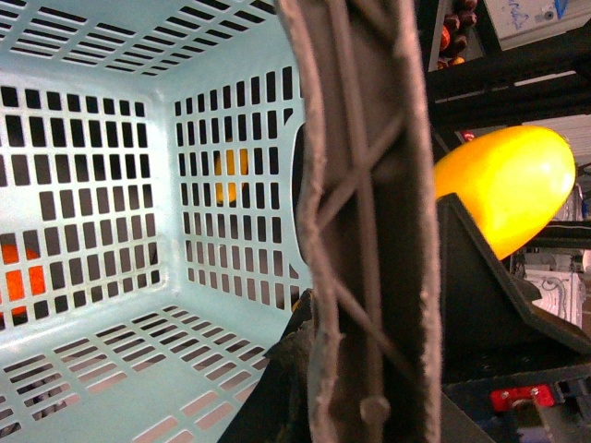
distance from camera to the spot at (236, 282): 319 millimetres
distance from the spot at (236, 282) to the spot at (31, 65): 217 millimetres
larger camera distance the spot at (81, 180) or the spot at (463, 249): the spot at (81, 180)
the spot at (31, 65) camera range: 251 millimetres
